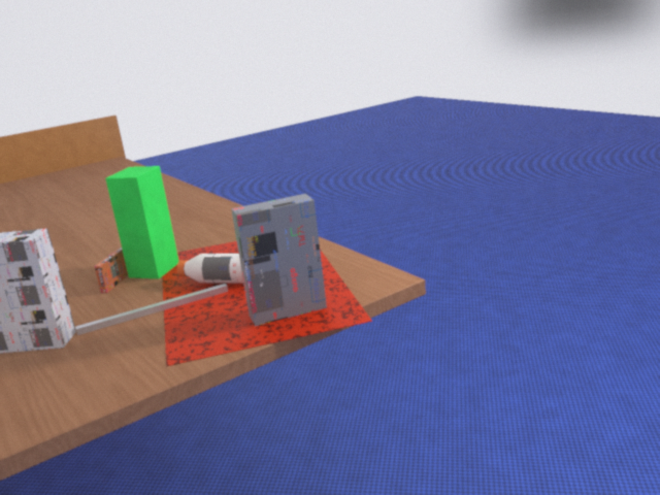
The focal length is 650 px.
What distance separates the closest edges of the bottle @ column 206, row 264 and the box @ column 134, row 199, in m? 0.054
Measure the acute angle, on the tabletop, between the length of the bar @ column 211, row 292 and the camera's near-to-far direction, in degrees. 65
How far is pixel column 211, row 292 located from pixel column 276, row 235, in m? 0.217
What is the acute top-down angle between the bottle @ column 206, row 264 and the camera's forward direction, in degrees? 74
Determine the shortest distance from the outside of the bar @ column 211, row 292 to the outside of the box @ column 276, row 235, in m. 0.113
